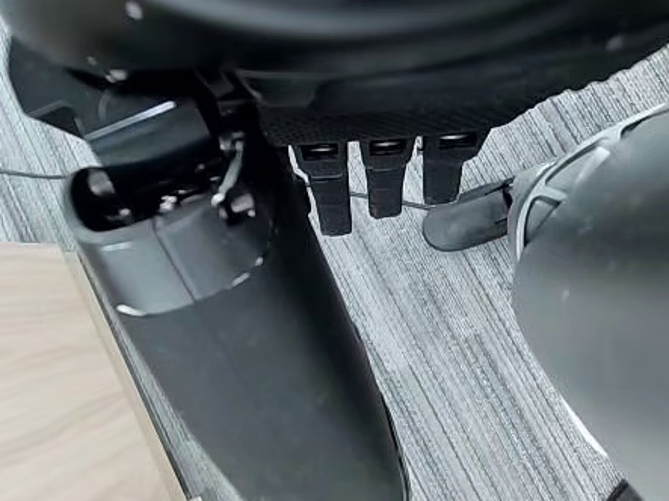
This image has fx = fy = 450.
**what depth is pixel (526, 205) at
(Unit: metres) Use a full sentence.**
The camera sees pixel (526, 205) at a depth of 0.369 m.

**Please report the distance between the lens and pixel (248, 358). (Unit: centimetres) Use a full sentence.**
The z-distance from the camera to pixel (248, 358) is 7.4 cm.

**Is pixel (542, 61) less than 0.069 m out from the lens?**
yes

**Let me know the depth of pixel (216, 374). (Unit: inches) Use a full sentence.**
Relative to the camera, pixel (216, 374) sits at a depth of 2.9 in.

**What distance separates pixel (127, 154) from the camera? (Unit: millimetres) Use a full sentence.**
The camera is separated from pixel (127, 154) by 64 mm.

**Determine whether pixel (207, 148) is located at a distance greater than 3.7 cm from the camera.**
yes

